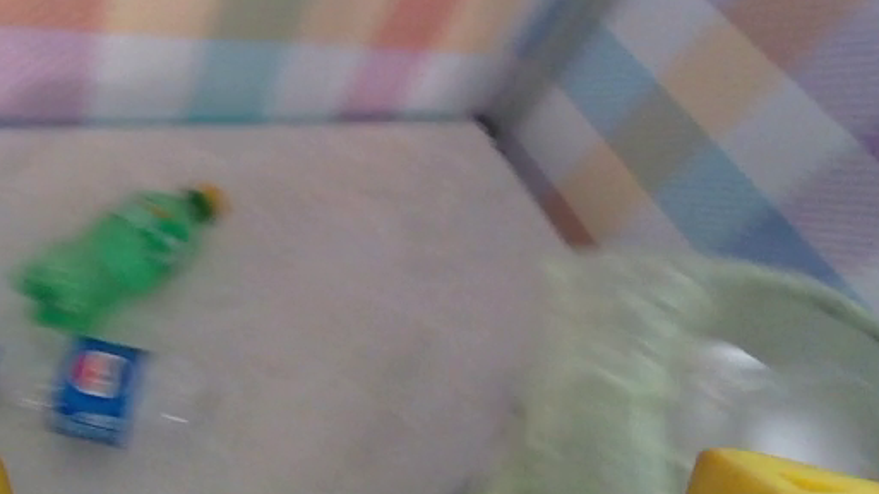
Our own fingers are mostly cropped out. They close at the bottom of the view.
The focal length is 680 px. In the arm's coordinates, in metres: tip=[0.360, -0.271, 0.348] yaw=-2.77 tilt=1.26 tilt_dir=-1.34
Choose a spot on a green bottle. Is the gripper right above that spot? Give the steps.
Green bottle: pixel (113, 258)
Where the gripper would land: below the image
Offset right in the image ≈ -0.041 m
Offset up in the image ≈ 0.250 m
Image right, in the arm's axes = (cos(yaw), sin(yaw)) = (cos(-2.77), sin(-2.77)) = (-0.932, -0.363)
Image up, in the arm's axes = (-sin(yaw), cos(yaw)) = (0.363, -0.932)
Move = offset right · image right + offset up · image up = -0.041 · (-0.932, -0.363) + 0.250 · (0.363, -0.932) = (0.129, -0.218) m
New position = tip + move = (0.360, -0.271) + (0.129, -0.218) = (0.489, -0.489) m
Distance to move = √(0.129² + (-0.218)²) = 0.253 m
Lined up (within 0.02 m)? 0.253 ≥ 0.02, so no
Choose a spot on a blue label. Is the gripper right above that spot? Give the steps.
Blue label: pixel (96, 390)
Where the gripper would land: below the image
Offset right in the image ≈ -0.029 m
Offset up in the image ≈ 0.158 m
Image right, in the arm's axes = (cos(yaw), sin(yaw)) = (cos(-2.77), sin(-2.77)) = (-0.932, -0.363)
Image up, in the arm's axes = (-sin(yaw), cos(yaw)) = (0.363, -0.932)
Move = offset right · image right + offset up · image up = -0.029 · (-0.932, -0.363) + 0.158 · (0.363, -0.932) = (0.084, -0.137) m
New position = tip + move = (0.360, -0.271) + (0.084, -0.137) = (0.444, -0.408) m
Distance to move = √(0.084² + (-0.137)²) = 0.161 m
Lined up (within 0.02 m)? 0.161 ≥ 0.02, so no
